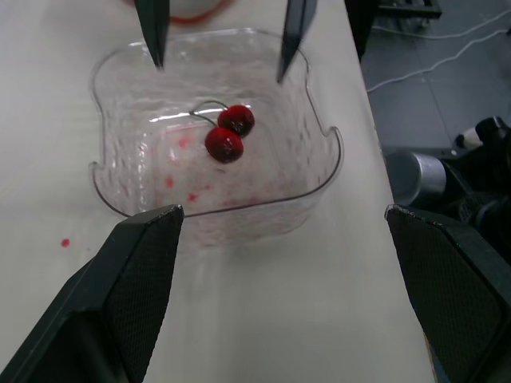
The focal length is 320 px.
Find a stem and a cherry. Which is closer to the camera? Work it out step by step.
Stem: at (192, 113), depth ~ 29.2 cm
Cherry: at (224, 145), depth ~ 25.5 cm
Comparison: 25.5 < 29.2
Answer: cherry
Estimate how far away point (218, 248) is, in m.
0.231
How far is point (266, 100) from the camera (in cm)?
30.3
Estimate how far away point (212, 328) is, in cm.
20.4
